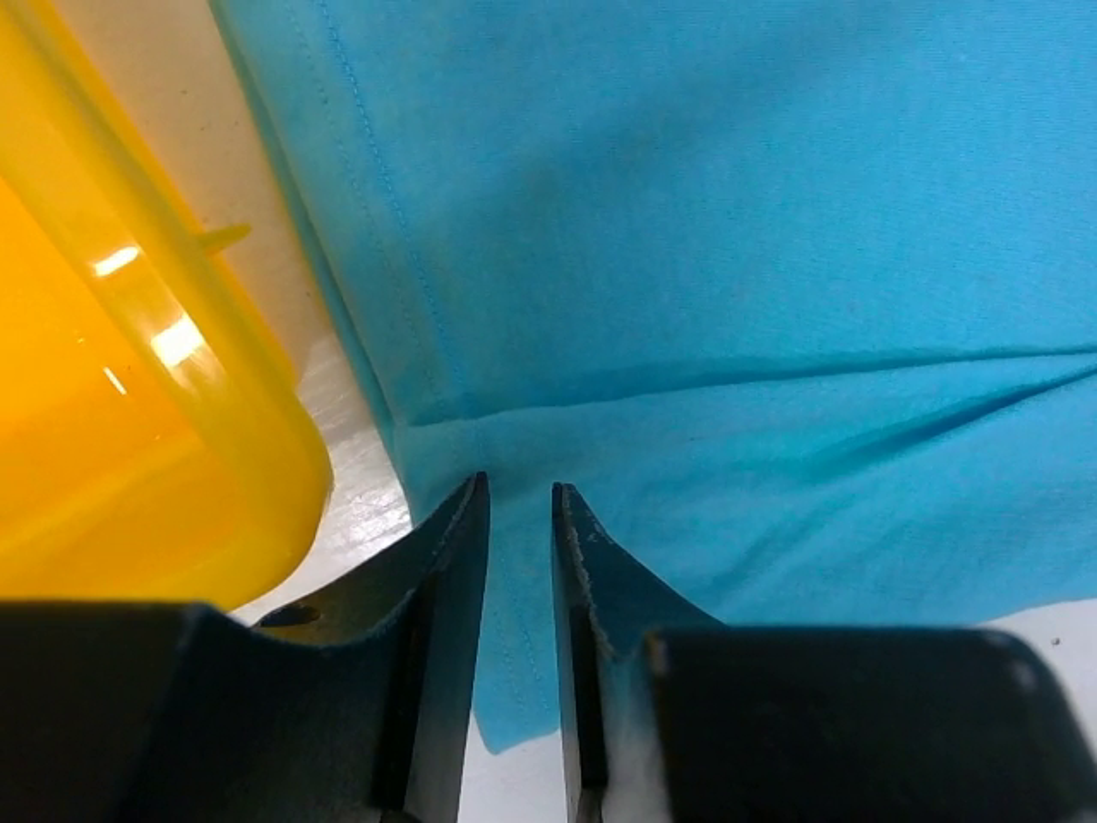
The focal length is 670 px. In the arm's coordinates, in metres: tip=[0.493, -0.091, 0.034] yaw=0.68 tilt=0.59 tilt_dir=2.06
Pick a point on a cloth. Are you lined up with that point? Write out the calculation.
Cloth: pixel (737, 270)
Going straight down, the gripper lands at: (514, 468)
Gap right in the image: about 0.053 m
Gap up in the image: about 0.048 m
Image right, in the arm's axes = (cos(yaw), sin(yaw)) = (cos(0.68), sin(0.68)) = (0.778, 0.629)
Image up, in the arm's axes = (-sin(yaw), cos(yaw)) = (-0.629, 0.778)
Move = gap right * image right + gap up * image up = 0.053 * (0.778, 0.629) + 0.048 * (-0.629, 0.778) = (0.011, 0.071) m
Goal = tip + move = (0.493, -0.091) + (0.011, 0.071) = (0.504, -0.020) m
Distance to move = sqrt(0.011^2 + 0.071^2) = 0.072 m
Lined up (within 0.02 m)? 0.072 >= 0.02, so no
